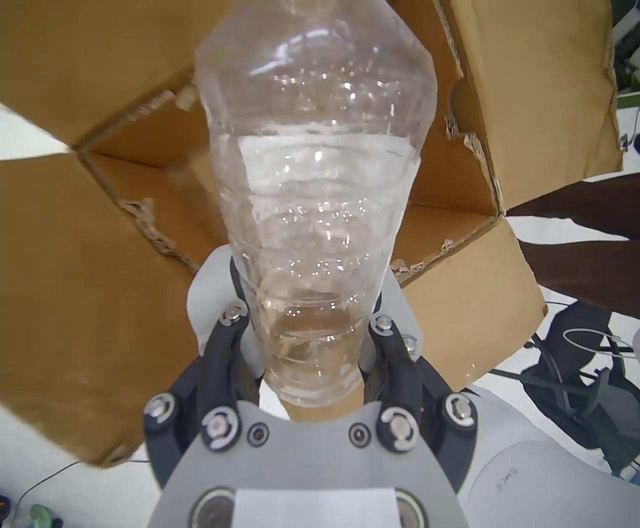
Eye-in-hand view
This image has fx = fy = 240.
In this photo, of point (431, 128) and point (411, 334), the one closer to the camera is point (411, 334).
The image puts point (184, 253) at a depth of 21.2 cm.
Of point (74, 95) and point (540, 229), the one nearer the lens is point (74, 95).
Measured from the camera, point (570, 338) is 90.1 cm away.
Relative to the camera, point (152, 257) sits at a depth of 17.6 cm.
